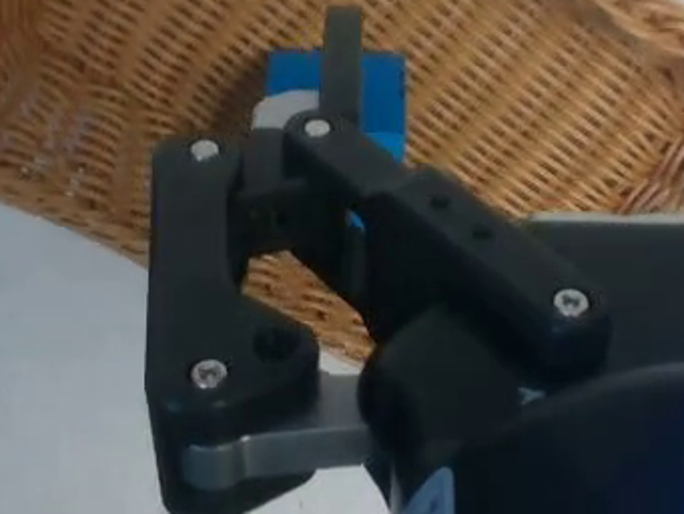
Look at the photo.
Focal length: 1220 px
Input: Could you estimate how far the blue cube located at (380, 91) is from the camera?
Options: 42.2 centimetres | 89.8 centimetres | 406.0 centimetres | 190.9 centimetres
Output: 42.2 centimetres
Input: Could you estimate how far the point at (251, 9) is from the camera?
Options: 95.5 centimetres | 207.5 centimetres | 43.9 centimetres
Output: 43.9 centimetres
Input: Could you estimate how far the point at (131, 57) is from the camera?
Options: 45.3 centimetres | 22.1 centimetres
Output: 45.3 centimetres
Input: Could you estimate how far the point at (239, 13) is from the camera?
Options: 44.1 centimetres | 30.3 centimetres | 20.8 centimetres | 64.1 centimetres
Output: 44.1 centimetres
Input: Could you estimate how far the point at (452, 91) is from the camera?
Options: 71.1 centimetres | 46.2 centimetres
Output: 46.2 centimetres
